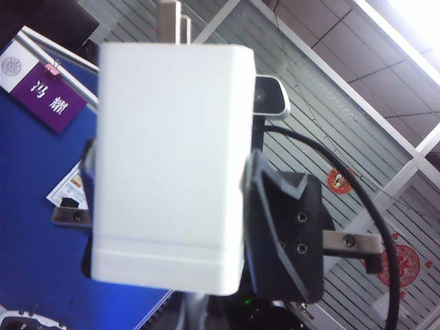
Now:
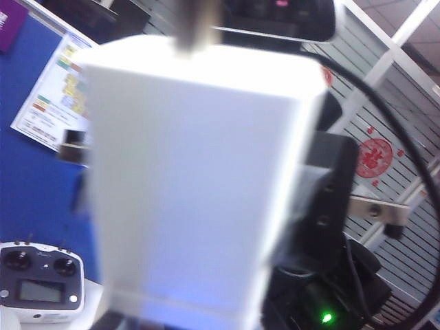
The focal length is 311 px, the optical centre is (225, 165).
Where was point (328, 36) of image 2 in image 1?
moved
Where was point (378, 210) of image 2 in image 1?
moved
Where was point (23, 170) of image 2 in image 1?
[46, 239]
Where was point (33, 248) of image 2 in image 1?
[35, 321]
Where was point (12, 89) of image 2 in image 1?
[56, 165]
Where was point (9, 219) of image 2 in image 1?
[20, 287]
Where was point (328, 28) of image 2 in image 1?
moved
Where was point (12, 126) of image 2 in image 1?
[47, 197]
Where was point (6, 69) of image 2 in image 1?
[55, 147]
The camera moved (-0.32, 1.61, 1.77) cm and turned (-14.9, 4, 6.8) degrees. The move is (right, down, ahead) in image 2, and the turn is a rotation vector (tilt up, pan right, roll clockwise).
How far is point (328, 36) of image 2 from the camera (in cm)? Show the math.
Same point in image 1: it moved, so can't triangulate
Depth by eye ≈ 14.4 cm
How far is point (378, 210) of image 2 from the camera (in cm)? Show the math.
Same point in image 1: it moved, so can't triangulate
Depth by eye ≈ 14.8 cm
